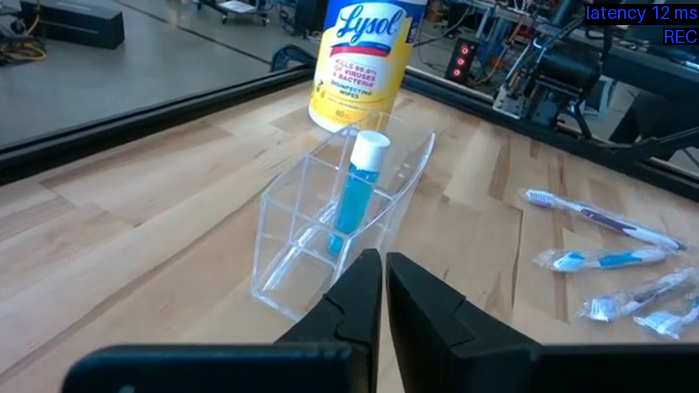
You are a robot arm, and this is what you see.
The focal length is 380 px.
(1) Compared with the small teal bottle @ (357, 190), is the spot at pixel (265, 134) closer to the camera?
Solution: Nope.
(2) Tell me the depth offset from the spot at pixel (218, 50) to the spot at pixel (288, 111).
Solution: -2780 millimeters.
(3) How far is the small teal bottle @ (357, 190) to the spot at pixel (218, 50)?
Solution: 3466 millimeters.
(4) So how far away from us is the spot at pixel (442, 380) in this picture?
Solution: 63 millimeters.
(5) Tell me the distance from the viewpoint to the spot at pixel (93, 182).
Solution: 291 millimeters.
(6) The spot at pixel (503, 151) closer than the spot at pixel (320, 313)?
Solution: Nope.
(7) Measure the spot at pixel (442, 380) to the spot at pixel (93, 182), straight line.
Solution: 316 millimeters.
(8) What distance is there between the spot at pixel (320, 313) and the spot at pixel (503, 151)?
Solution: 551 millimeters.
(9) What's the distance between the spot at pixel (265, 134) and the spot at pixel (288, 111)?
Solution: 81 millimeters.
